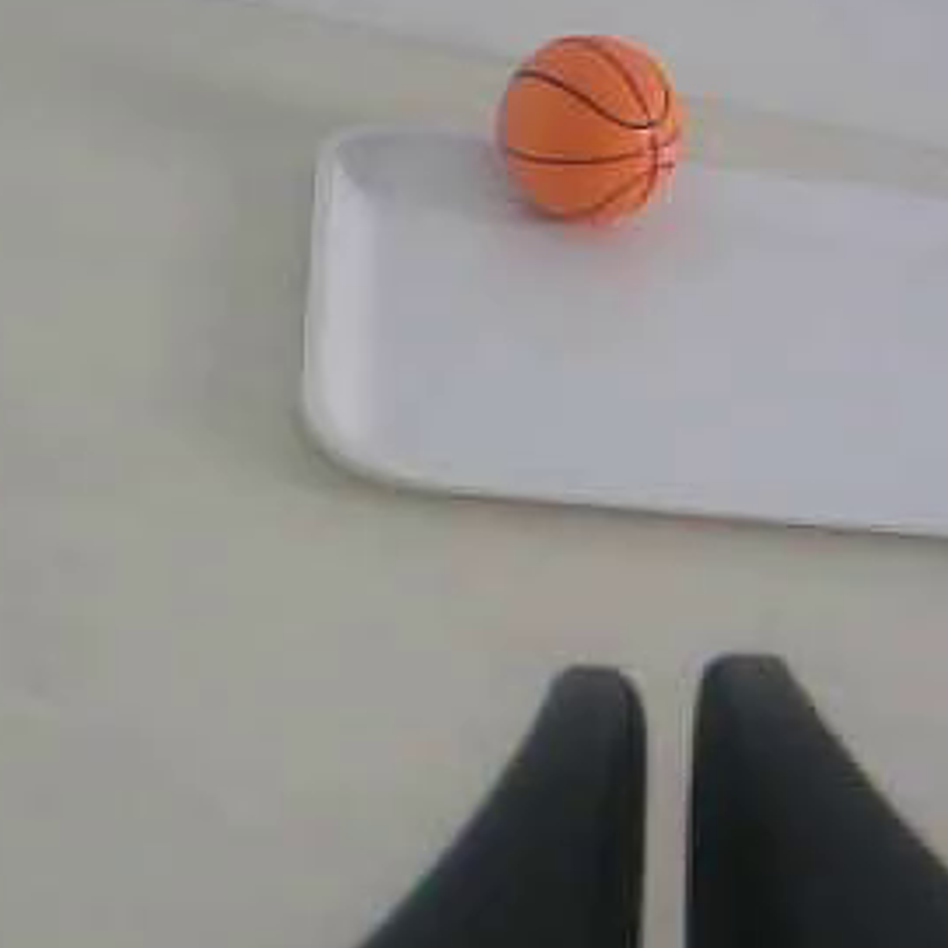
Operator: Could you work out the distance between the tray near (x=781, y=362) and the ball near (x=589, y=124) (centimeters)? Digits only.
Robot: 9.4
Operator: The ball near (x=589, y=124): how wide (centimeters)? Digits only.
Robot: 6.0
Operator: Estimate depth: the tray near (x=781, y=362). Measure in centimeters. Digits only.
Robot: 52.2
